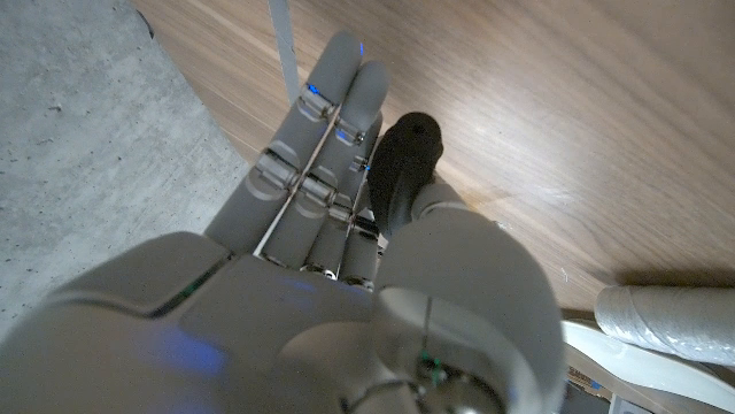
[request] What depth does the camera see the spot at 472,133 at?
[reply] About 19.4 cm
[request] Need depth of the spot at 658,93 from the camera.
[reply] About 11.6 cm
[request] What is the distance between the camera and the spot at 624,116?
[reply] About 13.1 cm
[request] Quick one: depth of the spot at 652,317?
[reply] About 20.6 cm
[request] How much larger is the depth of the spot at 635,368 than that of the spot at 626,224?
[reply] About 21.5 cm
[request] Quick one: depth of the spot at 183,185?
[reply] About 56.3 cm
